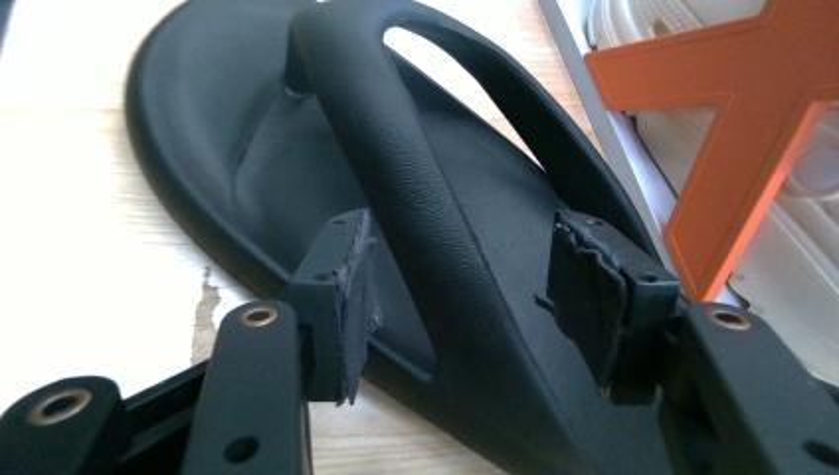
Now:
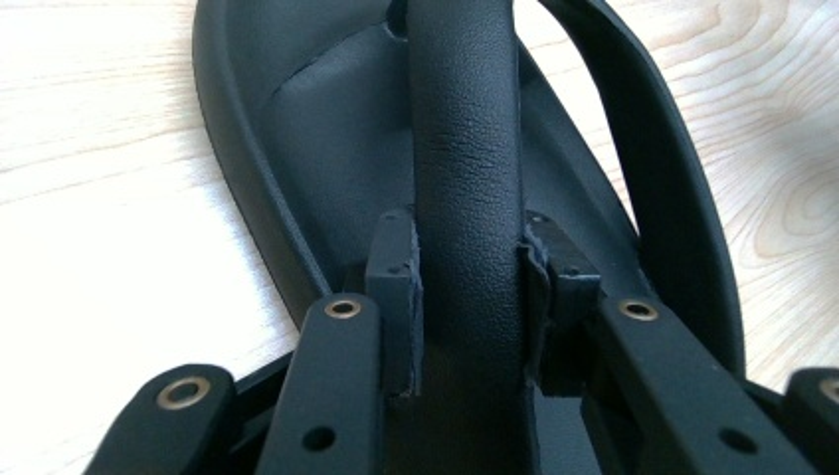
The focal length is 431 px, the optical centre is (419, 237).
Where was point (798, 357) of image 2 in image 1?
out of view
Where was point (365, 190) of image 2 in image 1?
out of view
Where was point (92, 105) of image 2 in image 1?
out of view
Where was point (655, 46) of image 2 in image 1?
out of view
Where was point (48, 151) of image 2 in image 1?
out of view
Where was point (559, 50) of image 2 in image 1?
out of view
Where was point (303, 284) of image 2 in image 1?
on the gripper
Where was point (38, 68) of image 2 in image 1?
out of view
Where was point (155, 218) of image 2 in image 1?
out of view
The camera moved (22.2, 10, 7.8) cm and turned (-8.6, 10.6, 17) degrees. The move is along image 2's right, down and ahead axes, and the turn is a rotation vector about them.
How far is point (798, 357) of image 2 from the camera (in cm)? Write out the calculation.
In image 1: out of view, so can't triangulate
Depth ≈ 18.0 cm
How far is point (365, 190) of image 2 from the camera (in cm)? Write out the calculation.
In image 1: out of view, so can't triangulate
Depth ≈ 10.6 cm
